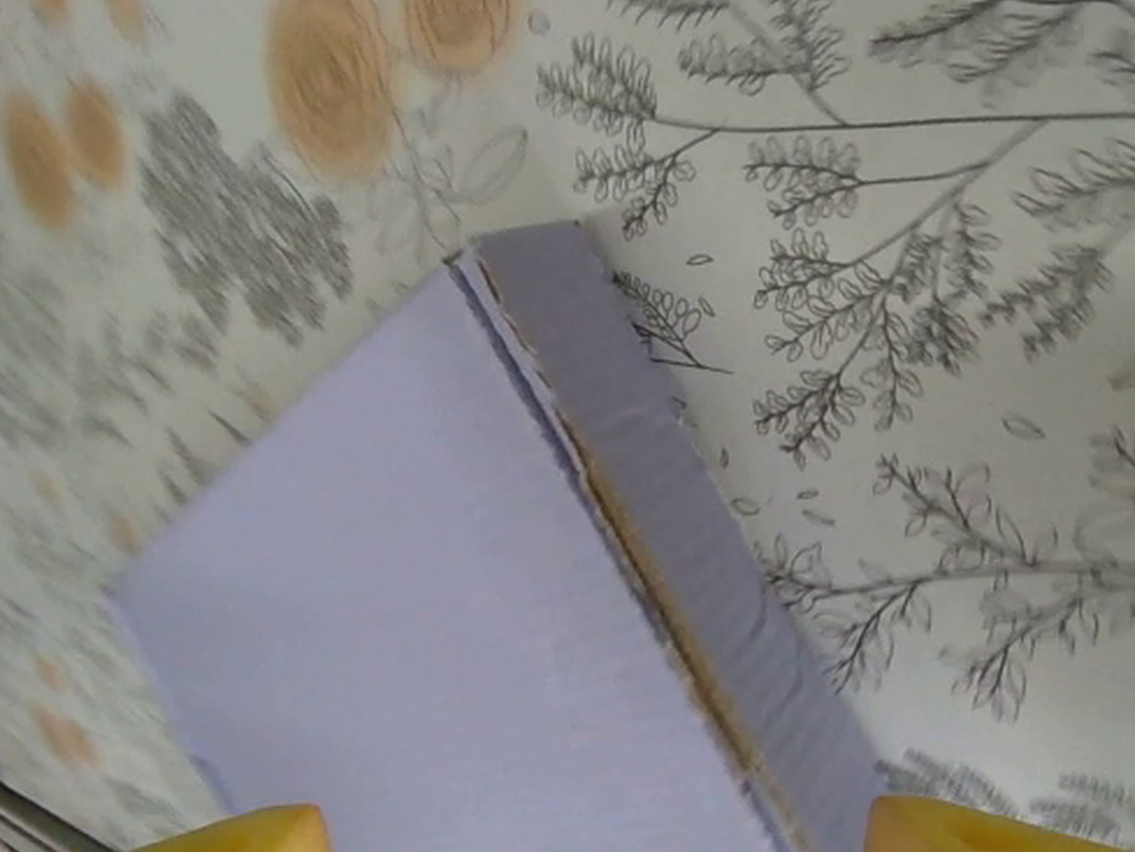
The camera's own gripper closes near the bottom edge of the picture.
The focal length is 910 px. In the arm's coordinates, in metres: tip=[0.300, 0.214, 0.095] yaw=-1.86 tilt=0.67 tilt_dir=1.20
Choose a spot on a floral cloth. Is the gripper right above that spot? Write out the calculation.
Floral cloth: pixel (959, 219)
Spot straight below the gripper: (894, 559)
Offset right in the image ≈ 0.003 m
Offset up in the image ≈ 0.055 m
Image right, in the arm's axes = (cos(yaw), sin(yaw)) = (cos(-1.86), sin(-1.86)) = (-0.285, -0.958)
Image up, in the arm's axes = (-sin(yaw), cos(yaw)) = (0.958, -0.285)
Move = offset right × image right + offset up × image up = 0.003 × (-0.285, -0.958) + 0.055 × (0.958, -0.285) = (0.052, -0.019) m
Goal = tip + move = (0.300, 0.214) + (0.052, -0.019) = (0.352, 0.195) m
Distance to move = √(0.052² + (-0.019)²) = 0.055 m
Lined up (within 0.02 m)? 0.055 ≥ 0.02, so no
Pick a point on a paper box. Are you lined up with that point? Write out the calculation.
Paper box: pixel (470, 616)
Spot straight below the gripper: (894, 559)
Offset right in the image ≈ -0.068 m
Offset up in the image ≈ -0.017 m
Image right, in the arm's axes = (cos(yaw), sin(yaw)) = (cos(-1.86), sin(-1.86)) = (-0.285, -0.958)
Image up, in the arm's axes = (-sin(yaw), cos(yaw)) = (0.958, -0.285)
Move = offset right × image right + offset up × image up = -0.068 × (-0.285, -0.958) + (-0.017) × (0.958, -0.285) = (0.003, 0.070) m
Goal = tip + move = (0.300, 0.214) + (0.003, 0.070) = (0.303, 0.284) m
Distance to move = √(0.003² + 0.070²) = 0.070 m
Lined up (within 0.02 m)? 0.070 ≥ 0.02, so no
